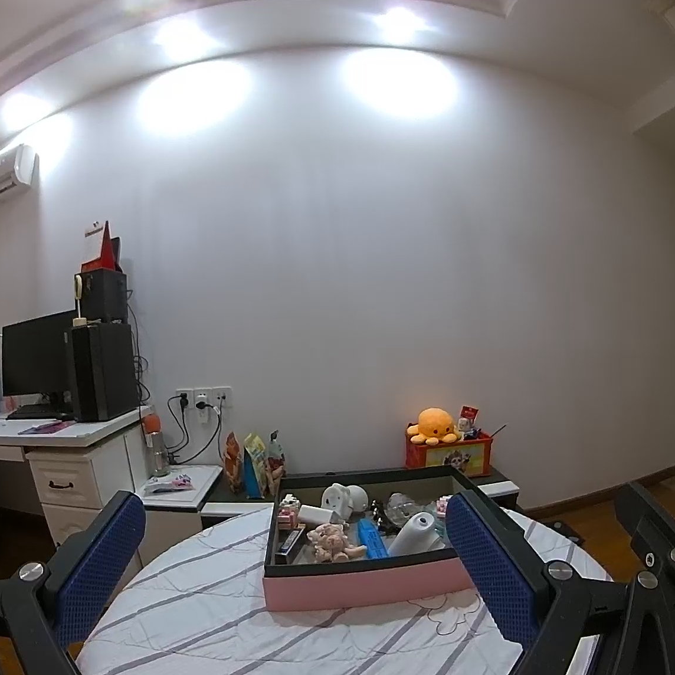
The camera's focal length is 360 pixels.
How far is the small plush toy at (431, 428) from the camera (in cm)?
137.2
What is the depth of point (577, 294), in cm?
137.3
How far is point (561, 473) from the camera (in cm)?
148.6
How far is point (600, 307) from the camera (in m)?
1.367
